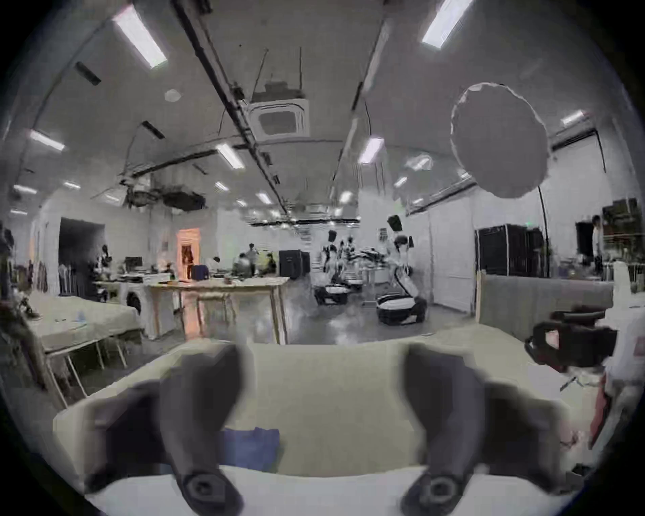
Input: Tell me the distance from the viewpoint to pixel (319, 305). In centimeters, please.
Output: About 401 cm.
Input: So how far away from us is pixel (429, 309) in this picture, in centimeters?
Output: Somewhere near 295 cm.
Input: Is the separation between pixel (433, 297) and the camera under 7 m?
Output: yes
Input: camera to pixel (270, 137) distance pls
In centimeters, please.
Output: 304 cm, roughly.
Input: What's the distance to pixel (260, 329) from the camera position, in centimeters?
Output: Its depth is about 258 cm.
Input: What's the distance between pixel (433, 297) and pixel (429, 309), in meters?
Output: 0.30 m or so.
